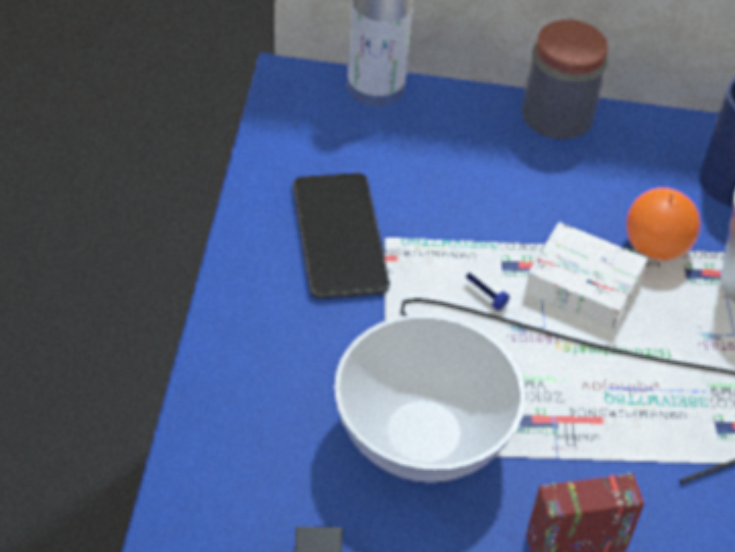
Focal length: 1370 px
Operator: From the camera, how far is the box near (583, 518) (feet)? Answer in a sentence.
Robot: I'd say 3.4ft.
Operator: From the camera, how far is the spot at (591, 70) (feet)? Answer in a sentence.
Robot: I'd say 4.4ft.
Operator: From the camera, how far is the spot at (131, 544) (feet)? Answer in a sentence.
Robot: I'd say 3.5ft.
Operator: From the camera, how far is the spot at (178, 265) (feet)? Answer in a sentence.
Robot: I'd say 7.6ft.
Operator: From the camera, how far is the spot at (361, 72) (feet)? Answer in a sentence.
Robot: I'd say 4.6ft.
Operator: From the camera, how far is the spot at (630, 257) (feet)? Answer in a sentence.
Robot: I'd say 4.1ft.
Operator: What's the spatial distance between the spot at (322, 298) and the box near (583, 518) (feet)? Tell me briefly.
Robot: Just about 1.1ft.
